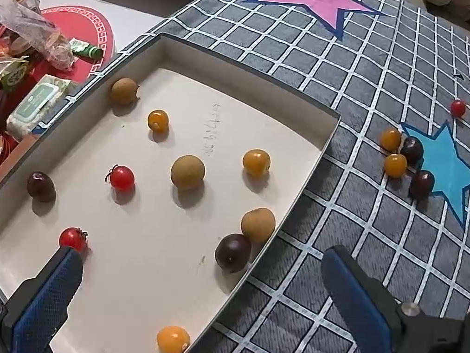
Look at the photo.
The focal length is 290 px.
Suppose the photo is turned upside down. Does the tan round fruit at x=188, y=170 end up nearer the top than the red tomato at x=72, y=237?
no

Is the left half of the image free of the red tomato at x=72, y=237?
no

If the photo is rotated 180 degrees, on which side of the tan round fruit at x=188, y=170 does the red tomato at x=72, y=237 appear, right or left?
right

